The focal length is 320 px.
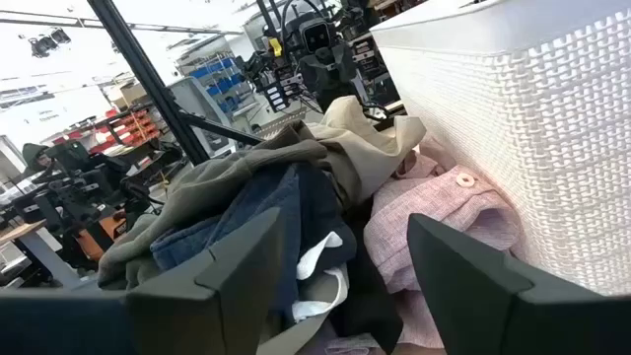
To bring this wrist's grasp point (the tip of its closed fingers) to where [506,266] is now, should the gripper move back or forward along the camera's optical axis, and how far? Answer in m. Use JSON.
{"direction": "back", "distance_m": 0.042}

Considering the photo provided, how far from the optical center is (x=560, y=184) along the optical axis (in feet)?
0.589

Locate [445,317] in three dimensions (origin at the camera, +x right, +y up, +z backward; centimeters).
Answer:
(3.4, -3.6, -8.3)

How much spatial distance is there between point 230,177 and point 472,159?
7.83 inches

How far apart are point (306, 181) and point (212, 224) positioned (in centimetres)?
8.0

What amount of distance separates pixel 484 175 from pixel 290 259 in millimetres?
166

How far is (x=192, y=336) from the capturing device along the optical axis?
0.157 feet

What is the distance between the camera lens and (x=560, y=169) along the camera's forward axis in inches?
6.89

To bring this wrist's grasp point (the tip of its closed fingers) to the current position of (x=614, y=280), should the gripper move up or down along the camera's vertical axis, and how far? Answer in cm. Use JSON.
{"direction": "down", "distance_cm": 4.7}

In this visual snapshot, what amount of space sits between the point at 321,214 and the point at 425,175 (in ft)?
0.417

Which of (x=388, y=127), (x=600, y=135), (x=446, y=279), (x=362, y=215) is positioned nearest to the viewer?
(x=446, y=279)

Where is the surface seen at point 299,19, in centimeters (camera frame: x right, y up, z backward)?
(-2.9, 29.5, -59.0)

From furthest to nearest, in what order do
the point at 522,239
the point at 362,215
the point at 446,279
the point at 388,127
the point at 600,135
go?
the point at 388,127 > the point at 362,215 > the point at 522,239 > the point at 600,135 > the point at 446,279

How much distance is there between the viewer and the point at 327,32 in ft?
1.876

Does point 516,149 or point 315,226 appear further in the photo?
point 315,226

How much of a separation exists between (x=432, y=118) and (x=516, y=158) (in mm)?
158

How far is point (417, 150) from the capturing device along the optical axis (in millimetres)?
357

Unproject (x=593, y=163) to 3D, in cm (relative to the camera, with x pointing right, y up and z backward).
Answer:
(15.0, 0.8, -17.1)

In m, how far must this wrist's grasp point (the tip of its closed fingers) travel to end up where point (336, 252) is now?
0.134

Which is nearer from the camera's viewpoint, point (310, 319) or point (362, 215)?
point (310, 319)

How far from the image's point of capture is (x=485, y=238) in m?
0.229

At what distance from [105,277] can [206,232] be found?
7.43 inches

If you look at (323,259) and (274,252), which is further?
(323,259)

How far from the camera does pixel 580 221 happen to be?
0.188 m

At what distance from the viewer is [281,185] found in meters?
0.241

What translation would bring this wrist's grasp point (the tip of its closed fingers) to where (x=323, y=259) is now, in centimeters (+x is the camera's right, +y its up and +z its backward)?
(-0.4, -4.0, -12.3)

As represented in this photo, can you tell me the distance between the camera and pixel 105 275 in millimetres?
345
